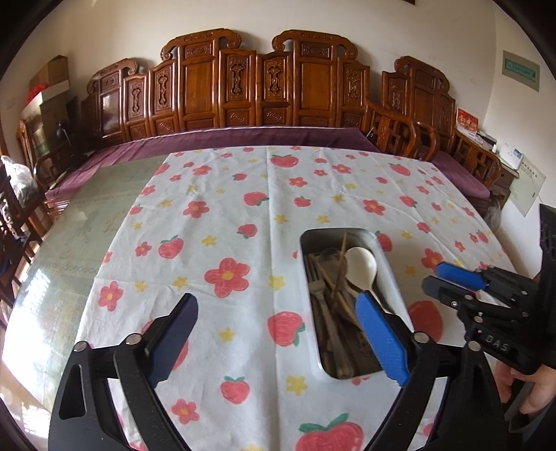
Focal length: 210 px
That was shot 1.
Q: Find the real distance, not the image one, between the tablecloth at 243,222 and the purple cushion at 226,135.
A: Straight line: 0.84 meters.
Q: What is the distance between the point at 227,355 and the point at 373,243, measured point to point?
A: Close to 0.27 meters.
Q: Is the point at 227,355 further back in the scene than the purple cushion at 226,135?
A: No.
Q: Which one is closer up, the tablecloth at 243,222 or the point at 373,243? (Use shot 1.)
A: Pretty sure it's the point at 373,243.
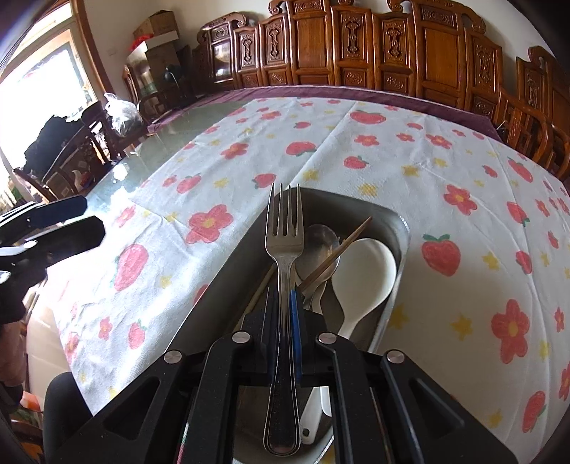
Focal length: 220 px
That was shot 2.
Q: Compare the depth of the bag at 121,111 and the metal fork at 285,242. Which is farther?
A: The bag is farther.
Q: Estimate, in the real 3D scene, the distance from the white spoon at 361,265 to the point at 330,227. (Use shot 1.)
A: Around 0.11 meters, point to point.
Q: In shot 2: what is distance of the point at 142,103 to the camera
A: The point at 142,103 sits about 1.12 meters away.
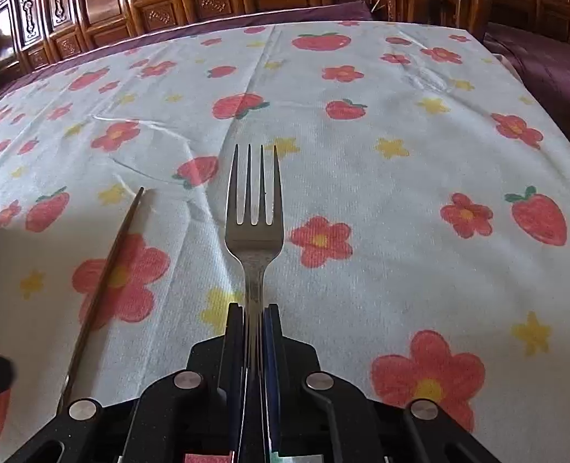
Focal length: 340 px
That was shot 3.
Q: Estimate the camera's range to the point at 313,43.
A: The depth is 0.40 meters.
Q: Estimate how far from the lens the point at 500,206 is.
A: About 0.19 meters from the camera.
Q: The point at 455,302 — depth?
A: 0.16 meters, roughly.
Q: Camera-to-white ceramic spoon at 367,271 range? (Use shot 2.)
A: Maybe 0.17 meters.
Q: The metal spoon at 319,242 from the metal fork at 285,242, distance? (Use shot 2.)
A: approx 0.04 meters
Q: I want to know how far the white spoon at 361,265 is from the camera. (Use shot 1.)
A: Roughly 0.31 meters.
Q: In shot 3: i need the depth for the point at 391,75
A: Roughly 0.32 meters.
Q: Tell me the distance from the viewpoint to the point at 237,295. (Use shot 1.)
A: That's 0.29 meters.
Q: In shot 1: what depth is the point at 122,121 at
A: The depth is 1.05 meters.
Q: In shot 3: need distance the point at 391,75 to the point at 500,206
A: Close to 0.20 meters.
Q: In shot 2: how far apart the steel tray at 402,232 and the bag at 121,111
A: Around 2.06 meters.
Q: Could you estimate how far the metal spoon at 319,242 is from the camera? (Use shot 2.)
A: The camera is 0.19 meters from the metal spoon at 319,242.
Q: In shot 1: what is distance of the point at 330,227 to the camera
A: About 0.40 meters from the camera.
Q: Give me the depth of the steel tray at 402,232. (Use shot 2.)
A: 0.16 meters, roughly.
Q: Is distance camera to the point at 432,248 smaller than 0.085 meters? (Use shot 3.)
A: No.
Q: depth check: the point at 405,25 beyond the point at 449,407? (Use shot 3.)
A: Yes.
